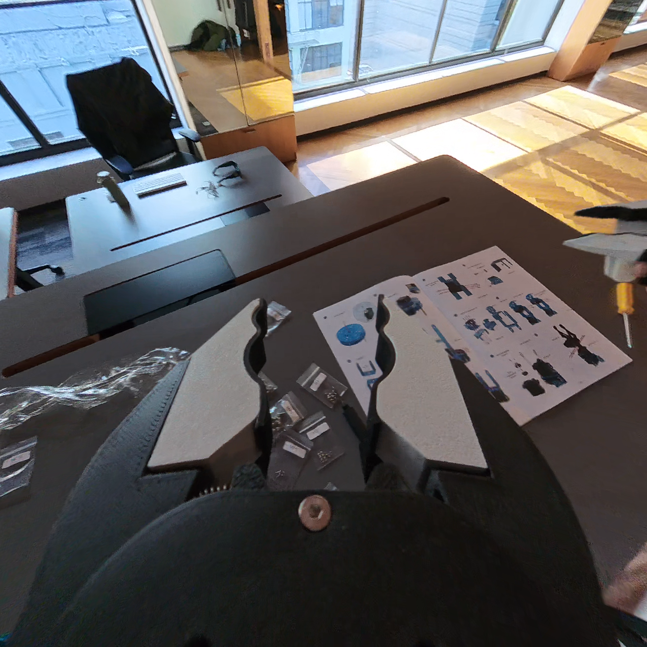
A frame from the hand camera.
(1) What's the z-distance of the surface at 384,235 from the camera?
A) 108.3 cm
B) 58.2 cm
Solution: B) 58.2 cm
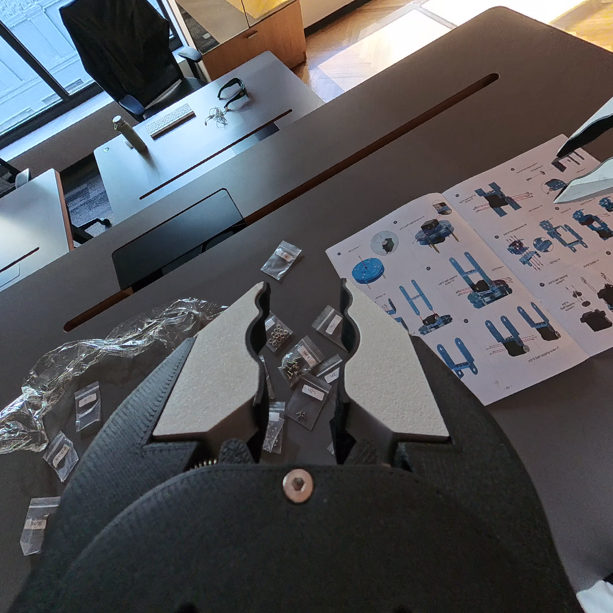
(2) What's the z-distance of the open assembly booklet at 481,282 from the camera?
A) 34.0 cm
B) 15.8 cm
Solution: A) 34.0 cm
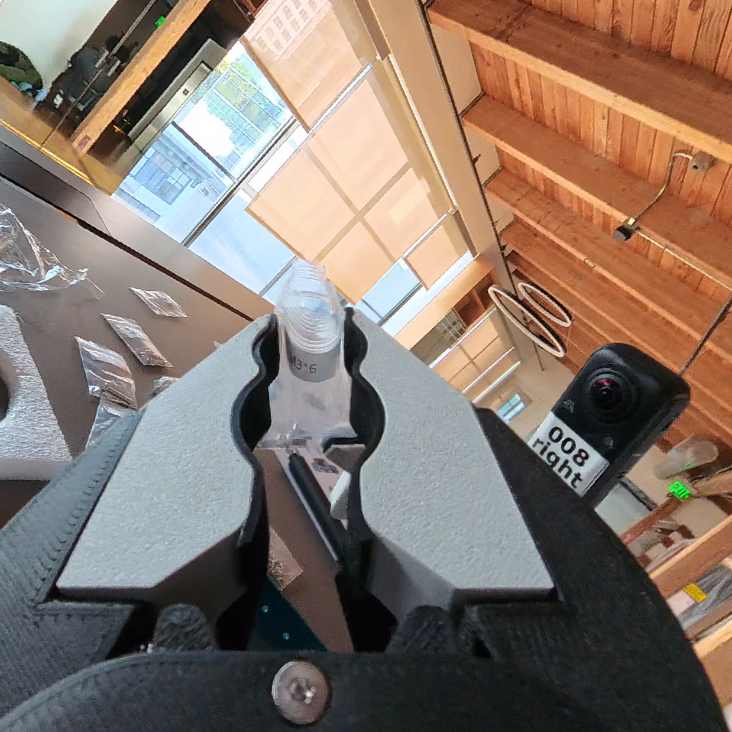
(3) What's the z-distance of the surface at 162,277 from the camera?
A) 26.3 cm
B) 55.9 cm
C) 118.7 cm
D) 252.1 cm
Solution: B) 55.9 cm
